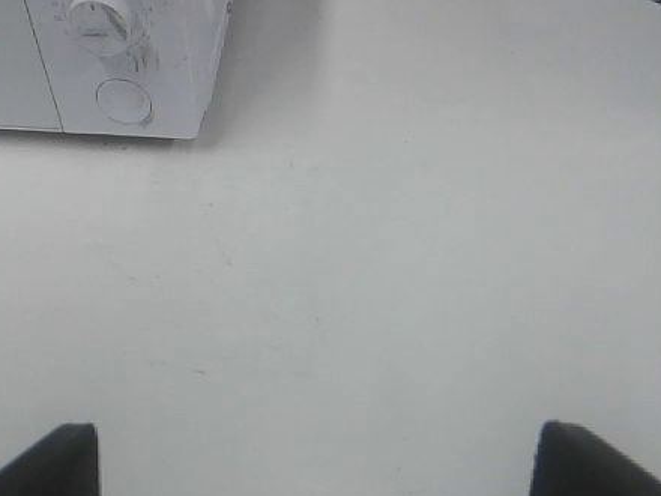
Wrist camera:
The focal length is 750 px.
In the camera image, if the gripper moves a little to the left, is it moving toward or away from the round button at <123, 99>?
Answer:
Toward.
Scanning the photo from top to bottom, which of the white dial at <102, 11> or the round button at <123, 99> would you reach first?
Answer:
The white dial.
